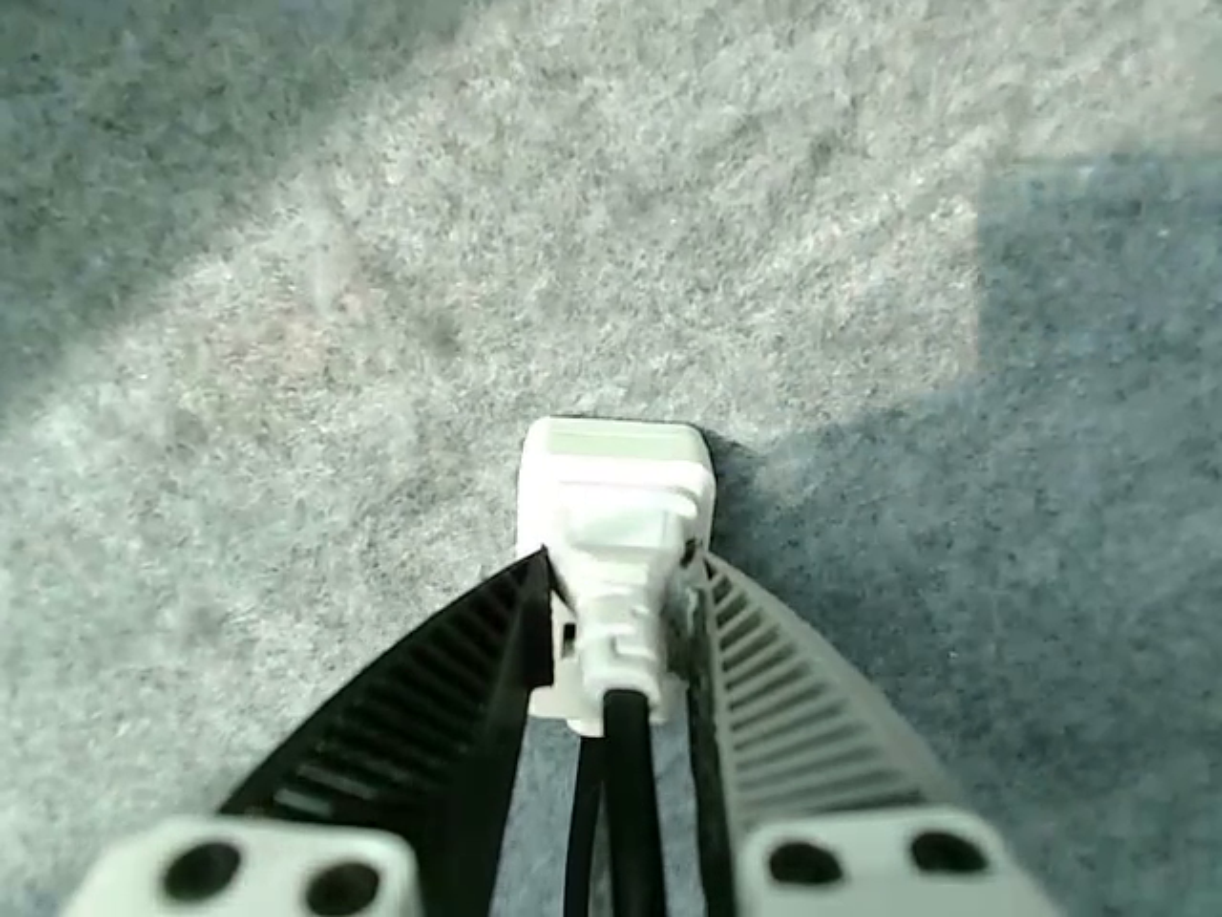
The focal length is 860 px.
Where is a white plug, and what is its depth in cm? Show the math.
Location: (617, 495)
Opposite edges: (604, 693), (620, 421)
Apparent size = sqrt((620 - 604)^2 + (693 - 421)^2) = 272 px
Real size ≈ 3.6 cm
Depth = focal length * real size / apparent size = 860 * 3.6 / 272 = 11.4 cm
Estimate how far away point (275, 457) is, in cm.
12.2
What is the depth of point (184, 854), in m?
0.074
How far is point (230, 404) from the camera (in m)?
0.118
